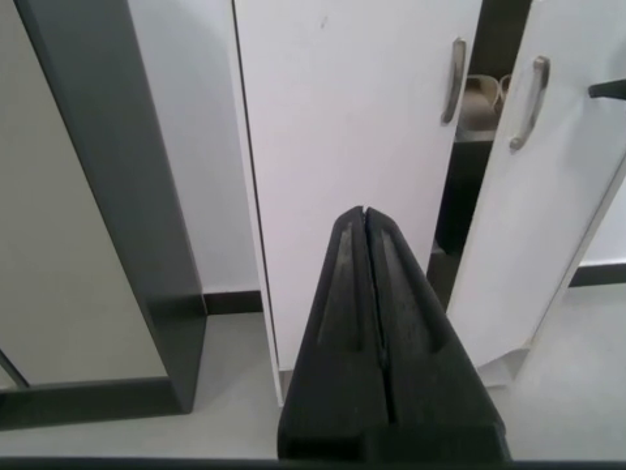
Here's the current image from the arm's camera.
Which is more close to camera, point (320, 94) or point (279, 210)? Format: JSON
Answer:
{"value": "point (320, 94)"}
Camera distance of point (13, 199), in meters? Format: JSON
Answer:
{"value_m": 0.458}
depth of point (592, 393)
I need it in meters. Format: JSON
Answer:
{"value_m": 0.760}
